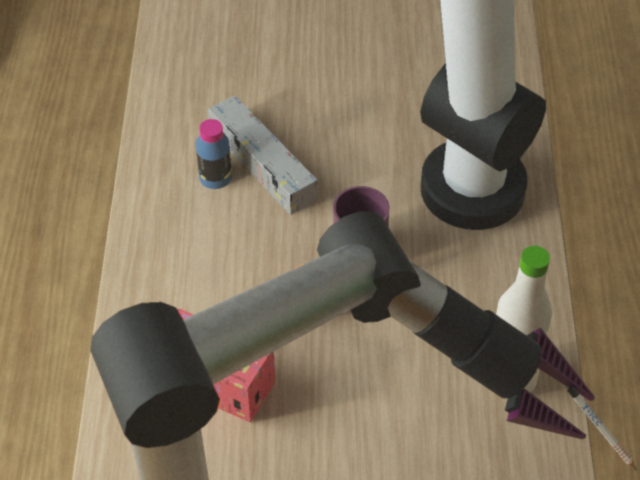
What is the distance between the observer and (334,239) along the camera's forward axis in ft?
3.878

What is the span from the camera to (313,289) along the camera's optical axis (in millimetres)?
1064

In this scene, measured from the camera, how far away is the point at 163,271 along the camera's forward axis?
1.687 meters

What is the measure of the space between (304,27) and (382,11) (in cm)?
12.1

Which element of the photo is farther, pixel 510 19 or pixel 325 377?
pixel 325 377

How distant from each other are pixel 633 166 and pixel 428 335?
1903 mm

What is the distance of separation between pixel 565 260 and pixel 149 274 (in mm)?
525

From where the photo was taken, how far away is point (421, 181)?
5.737ft

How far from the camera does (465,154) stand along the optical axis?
1.662 meters

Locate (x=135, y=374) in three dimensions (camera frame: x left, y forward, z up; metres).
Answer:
(0.121, 0.882, -0.088)

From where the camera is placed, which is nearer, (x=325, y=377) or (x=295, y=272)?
(x=295, y=272)

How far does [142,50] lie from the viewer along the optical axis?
6.361 feet

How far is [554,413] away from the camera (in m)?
1.243

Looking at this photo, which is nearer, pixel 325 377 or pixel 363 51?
pixel 325 377

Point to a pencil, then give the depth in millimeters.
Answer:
[601,426], 1273 millimeters

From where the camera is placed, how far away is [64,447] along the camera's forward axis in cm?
254.3

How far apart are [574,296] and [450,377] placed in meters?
1.234

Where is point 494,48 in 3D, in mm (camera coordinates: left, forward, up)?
(-194, 1487, 212)
